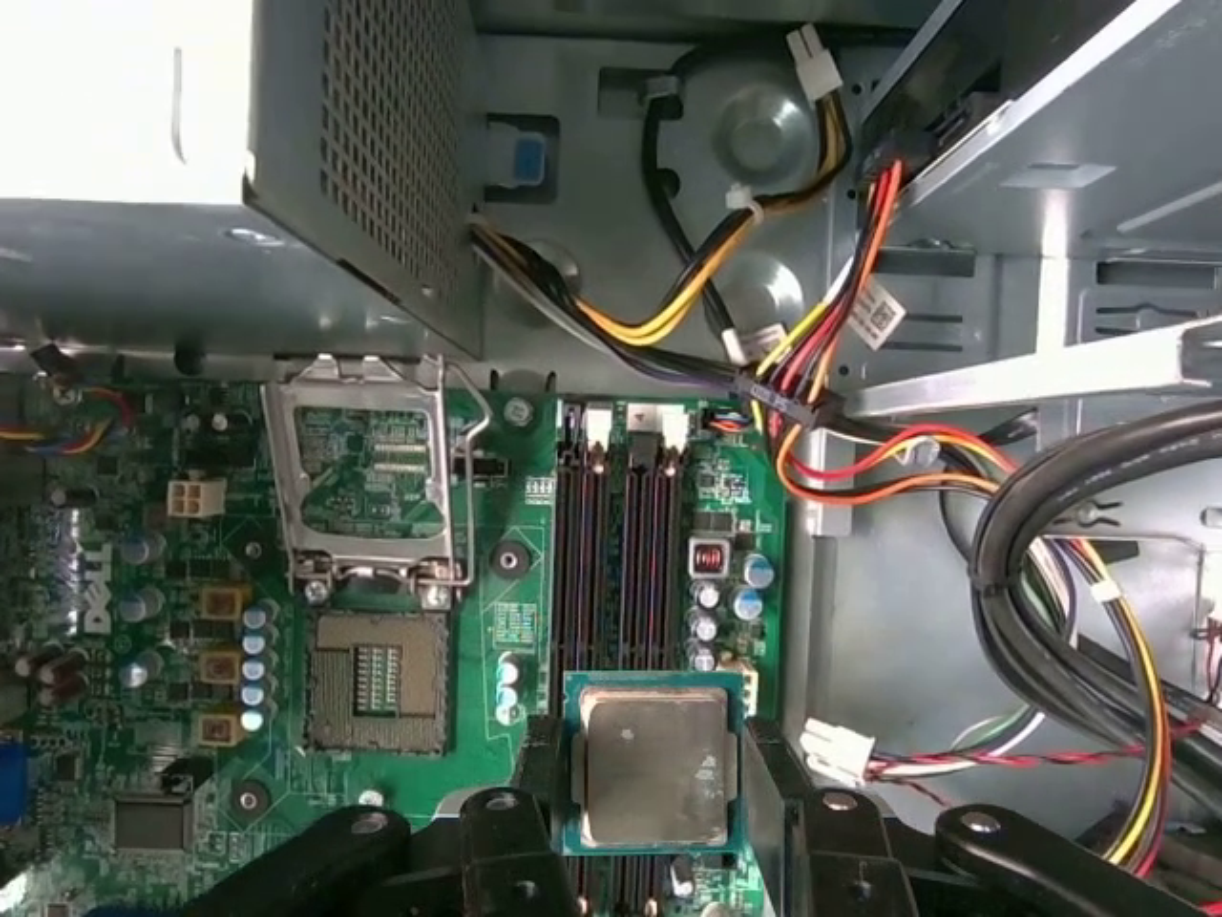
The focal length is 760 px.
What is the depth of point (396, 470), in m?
0.22
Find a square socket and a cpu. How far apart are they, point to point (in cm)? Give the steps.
Square socket: pixel (377, 677), depth ≈ 22.0 cm
Cpu: pixel (648, 763), depth ≈ 15.5 cm
Gap across the image ≈ 7.6 cm
Depth gap = 22.0 - 15.5 = 6.5 cm
Distance = sqrt(gap across the image^2 + depth gap^2) = sqrt(7.6^2 + 6.5^2) = 10.0 cm
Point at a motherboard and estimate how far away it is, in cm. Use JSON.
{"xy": [172, 633], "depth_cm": 21.9}
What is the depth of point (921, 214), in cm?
19.1
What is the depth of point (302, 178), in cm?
9.2
